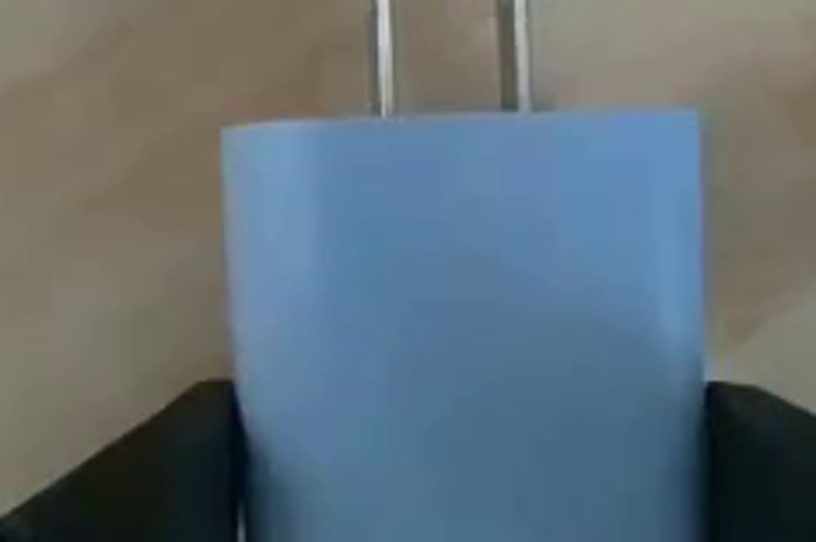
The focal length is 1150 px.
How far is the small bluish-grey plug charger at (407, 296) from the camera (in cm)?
9.9
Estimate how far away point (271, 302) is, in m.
0.095
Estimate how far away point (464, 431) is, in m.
0.095
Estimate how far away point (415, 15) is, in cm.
11.8
